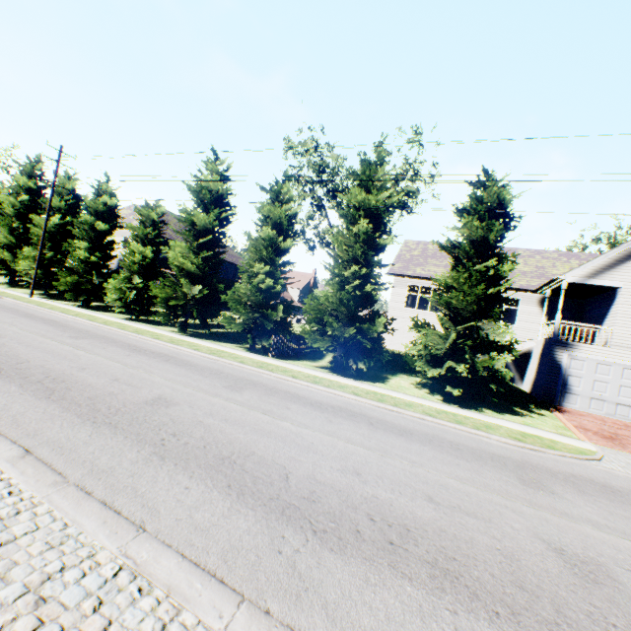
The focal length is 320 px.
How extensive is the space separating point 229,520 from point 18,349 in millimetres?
9834

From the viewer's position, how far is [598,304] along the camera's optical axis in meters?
18.5

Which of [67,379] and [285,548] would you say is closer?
[285,548]

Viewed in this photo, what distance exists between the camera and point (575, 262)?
24219 mm

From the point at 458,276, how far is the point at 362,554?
1282 cm

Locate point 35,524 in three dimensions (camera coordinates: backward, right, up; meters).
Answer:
(-3.19, -2.83, -2.11)

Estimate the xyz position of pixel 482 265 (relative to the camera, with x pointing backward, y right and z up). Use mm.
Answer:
(-13188, 6985, 2081)

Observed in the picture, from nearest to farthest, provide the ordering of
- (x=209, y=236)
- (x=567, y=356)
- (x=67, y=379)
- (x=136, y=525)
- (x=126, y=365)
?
(x=136, y=525) → (x=67, y=379) → (x=126, y=365) → (x=567, y=356) → (x=209, y=236)

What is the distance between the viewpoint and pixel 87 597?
256 centimetres

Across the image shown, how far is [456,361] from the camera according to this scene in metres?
13.6

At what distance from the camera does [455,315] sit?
14781mm

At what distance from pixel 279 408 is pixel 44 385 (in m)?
5.40

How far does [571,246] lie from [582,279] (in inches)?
1023

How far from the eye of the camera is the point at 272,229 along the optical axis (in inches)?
741

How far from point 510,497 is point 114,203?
30.4 meters

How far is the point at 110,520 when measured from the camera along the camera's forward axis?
3.45m

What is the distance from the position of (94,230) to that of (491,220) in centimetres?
2775

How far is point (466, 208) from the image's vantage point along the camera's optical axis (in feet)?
47.4

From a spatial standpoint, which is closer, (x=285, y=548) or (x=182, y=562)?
(x=182, y=562)

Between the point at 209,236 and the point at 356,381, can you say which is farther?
the point at 209,236

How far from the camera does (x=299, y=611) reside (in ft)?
9.21

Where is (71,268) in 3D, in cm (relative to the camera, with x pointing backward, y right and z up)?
(-2519, -1948, 374)

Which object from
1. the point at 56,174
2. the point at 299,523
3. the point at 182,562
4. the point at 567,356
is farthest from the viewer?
the point at 56,174
